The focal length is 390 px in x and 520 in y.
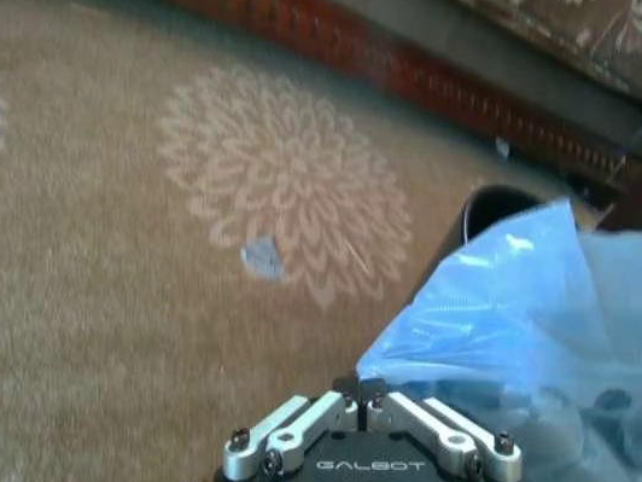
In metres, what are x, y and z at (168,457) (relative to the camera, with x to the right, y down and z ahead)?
(-0.137, 0.146, 0.354)

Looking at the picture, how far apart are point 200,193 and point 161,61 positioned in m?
0.247

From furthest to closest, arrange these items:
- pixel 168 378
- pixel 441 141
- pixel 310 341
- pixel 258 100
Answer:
pixel 441 141 > pixel 258 100 > pixel 310 341 > pixel 168 378

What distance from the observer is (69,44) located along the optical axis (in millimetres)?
605

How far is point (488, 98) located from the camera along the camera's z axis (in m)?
0.882

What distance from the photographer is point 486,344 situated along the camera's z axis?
206 millimetres

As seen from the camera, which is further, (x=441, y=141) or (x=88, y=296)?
(x=441, y=141)

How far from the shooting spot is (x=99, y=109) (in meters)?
0.557

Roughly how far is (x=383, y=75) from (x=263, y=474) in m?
0.746

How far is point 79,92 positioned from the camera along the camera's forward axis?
55.8 cm

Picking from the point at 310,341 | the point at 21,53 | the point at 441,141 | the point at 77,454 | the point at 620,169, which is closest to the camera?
the point at 77,454

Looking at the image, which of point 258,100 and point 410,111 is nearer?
point 258,100

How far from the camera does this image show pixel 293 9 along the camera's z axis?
2.248 ft

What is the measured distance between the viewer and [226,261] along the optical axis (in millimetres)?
504

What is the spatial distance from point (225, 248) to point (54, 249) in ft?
0.591

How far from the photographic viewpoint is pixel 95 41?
63.6cm

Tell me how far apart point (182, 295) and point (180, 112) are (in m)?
0.269

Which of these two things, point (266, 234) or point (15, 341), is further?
point (266, 234)

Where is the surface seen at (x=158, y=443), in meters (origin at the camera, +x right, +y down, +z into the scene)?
(-0.146, 0.138, 0.357)

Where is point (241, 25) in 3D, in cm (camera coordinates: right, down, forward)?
(-13.5, -27.8, 69.4)

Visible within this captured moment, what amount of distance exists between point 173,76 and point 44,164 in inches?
10.15

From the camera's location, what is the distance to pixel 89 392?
0.356 m

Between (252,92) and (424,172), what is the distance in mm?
383
